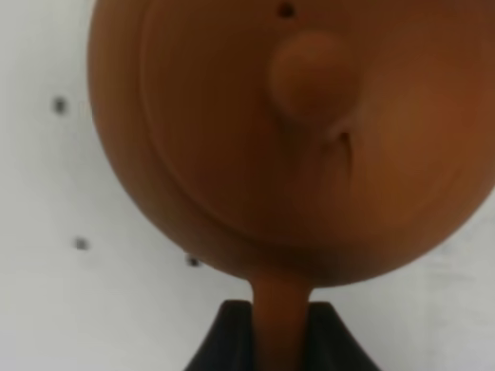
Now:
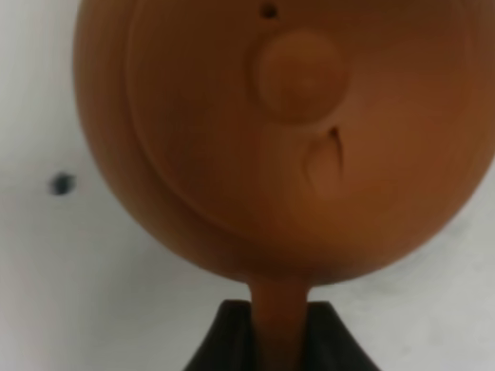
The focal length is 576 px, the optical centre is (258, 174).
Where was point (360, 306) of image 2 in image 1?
[478, 306]
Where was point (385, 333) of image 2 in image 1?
out of view
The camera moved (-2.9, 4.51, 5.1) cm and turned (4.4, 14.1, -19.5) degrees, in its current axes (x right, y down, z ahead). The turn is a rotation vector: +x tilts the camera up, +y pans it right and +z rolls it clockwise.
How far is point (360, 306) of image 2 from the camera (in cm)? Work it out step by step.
In image 1: (478, 306)
Lens distortion: small
Without the rotation = (478, 306) rotated by (-4.4, -14.1, 19.5) degrees = (271, 386)
Shift in x = 271 - 360 = -89 px
Pixels from centre = 271 - 258 = 13 px
Depth = (focal length * move right - pixels from centre * move ahead) / shift = (576 * (-2.9) - 13 * 5.1) / (-89) = (-1670.4 - 66.3) / (-89) = -1736.7 / (-89) = 19.5 cm
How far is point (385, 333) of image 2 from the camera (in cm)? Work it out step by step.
In image 1: out of view, so can't triangulate
Depth by eye ~ 19.0 cm
